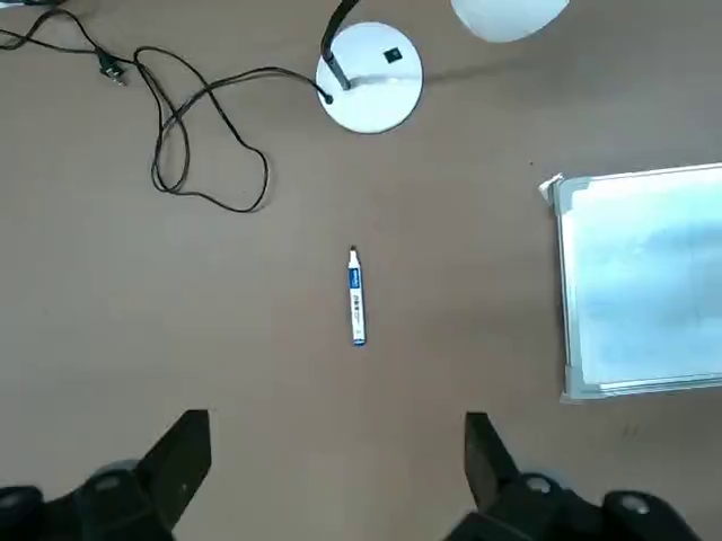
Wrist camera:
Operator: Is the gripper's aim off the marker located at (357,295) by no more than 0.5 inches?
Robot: No.
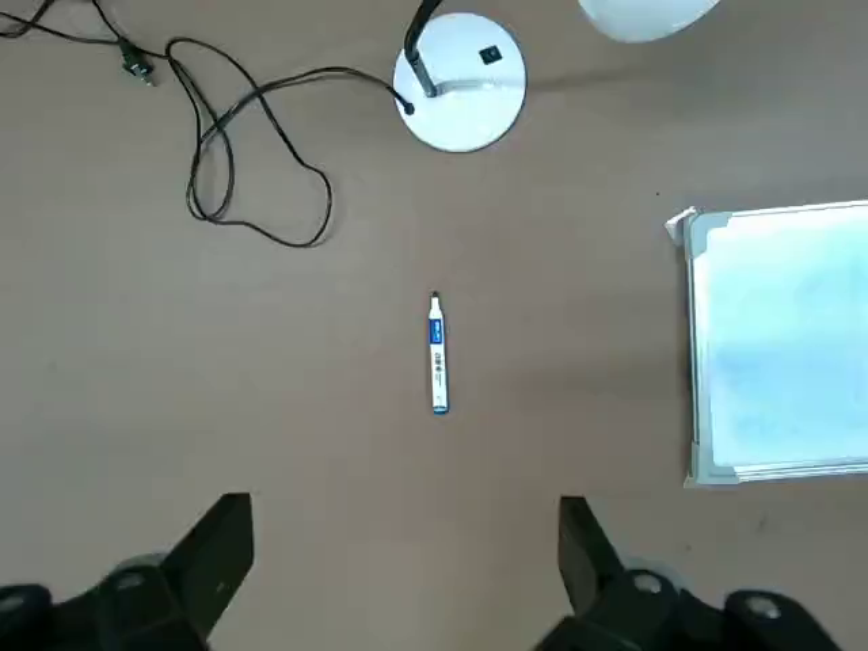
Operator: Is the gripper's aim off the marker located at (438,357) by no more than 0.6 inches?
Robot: No.
